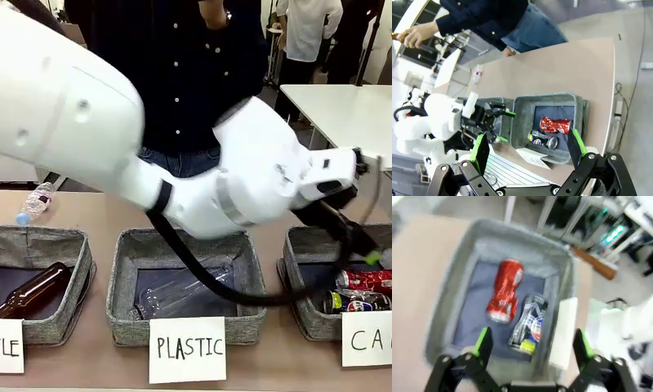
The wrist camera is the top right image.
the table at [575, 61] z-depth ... 59 centimetres
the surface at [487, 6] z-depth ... 55 centimetres
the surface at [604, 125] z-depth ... 44 centimetres
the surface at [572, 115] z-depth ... 53 centimetres
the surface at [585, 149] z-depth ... 11 centimetres
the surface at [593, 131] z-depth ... 46 centimetres
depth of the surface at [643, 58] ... 102 centimetres
